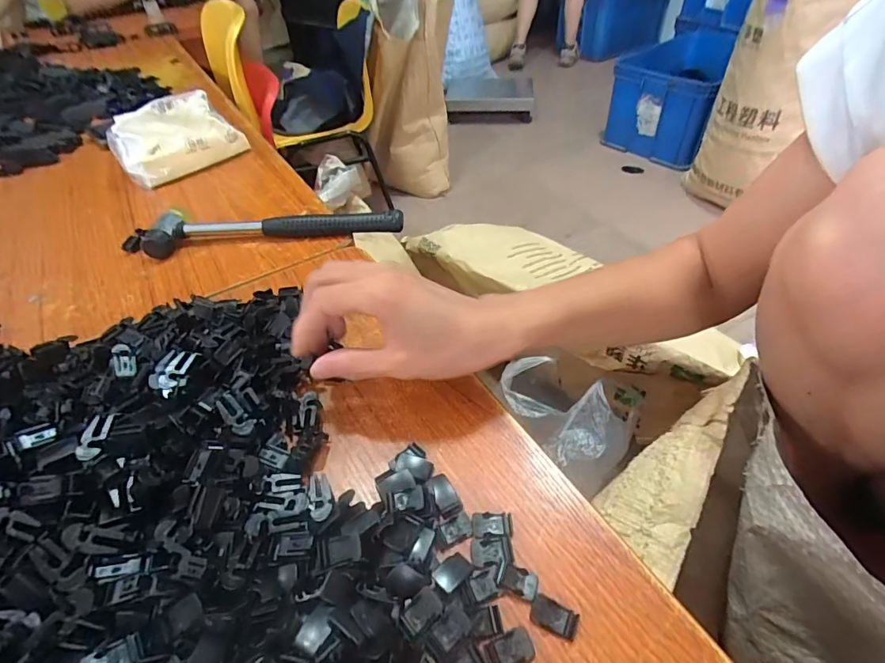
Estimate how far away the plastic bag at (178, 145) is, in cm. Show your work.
Endpoints: (117, 160), (222, 116)
True span ~ 13.8 cm
Span in pixels = sqrt((222 - 117)**2 + (160 - 116)**2) = 114 px
Focal length ~ 450 px
Distance = focal length * true span / span in pixels = 450 * 13.8 / 114 = 54.5 cm
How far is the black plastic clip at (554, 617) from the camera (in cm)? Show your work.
Endpoints: (530, 603), (577, 629)
True span ~ 2.4 cm
Span in pixels = sqrt((577 - 530)**2 + (629 - 603)**2) = 54 px
Distance = focal length * true span / span in pixels = 450 * 2.4 / 54 = 20.0 cm
